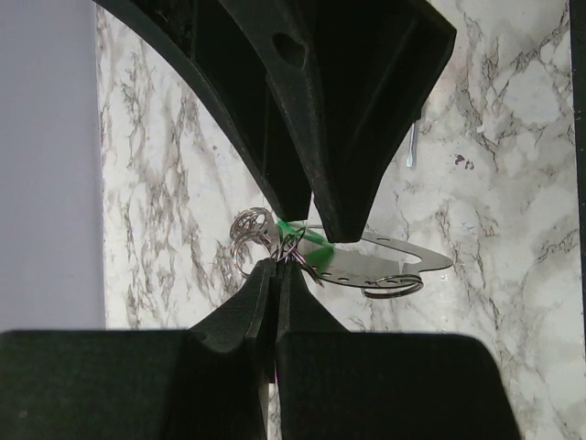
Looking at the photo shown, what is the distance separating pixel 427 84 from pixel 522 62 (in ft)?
0.934

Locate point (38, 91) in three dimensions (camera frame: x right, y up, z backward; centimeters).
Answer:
(-43.3, 22.4, -59.7)

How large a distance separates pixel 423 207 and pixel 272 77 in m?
0.314

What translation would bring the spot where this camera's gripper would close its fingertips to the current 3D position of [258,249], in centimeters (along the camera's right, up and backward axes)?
(-4.3, -1.5, -33.4)

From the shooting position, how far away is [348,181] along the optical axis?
123mm

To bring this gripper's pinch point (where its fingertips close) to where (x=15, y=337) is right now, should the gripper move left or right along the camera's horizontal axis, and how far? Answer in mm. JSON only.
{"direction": "left", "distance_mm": 20}

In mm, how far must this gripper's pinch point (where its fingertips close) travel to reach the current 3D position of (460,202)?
272

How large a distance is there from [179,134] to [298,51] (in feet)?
1.709

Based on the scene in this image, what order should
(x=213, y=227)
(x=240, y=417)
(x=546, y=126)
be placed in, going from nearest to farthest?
1. (x=240, y=417)
2. (x=546, y=126)
3. (x=213, y=227)

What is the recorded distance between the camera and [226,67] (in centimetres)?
11.8

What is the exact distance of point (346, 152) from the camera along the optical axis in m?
0.117

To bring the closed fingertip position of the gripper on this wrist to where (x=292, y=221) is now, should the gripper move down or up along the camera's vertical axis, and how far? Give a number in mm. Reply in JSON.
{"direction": "up", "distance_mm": 20}

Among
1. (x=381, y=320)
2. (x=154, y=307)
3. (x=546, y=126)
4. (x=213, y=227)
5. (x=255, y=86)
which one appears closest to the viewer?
(x=255, y=86)

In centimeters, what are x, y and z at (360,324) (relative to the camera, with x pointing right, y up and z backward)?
(7.4, -11.4, -41.3)

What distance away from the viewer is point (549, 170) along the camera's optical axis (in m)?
0.318

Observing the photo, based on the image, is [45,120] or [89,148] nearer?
[45,120]

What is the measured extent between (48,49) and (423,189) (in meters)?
0.665

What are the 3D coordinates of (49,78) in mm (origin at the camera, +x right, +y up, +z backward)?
(-425, 252, -612)

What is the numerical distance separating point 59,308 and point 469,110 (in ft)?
2.251

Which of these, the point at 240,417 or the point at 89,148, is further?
the point at 89,148

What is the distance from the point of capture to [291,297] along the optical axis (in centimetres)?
10.0

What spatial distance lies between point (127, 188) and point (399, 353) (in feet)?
2.213

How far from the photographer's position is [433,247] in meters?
0.371

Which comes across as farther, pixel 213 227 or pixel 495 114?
pixel 213 227

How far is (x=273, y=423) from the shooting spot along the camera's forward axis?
6.9 centimetres

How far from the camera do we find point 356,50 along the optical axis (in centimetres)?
10.6

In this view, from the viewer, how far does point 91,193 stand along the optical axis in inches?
26.31
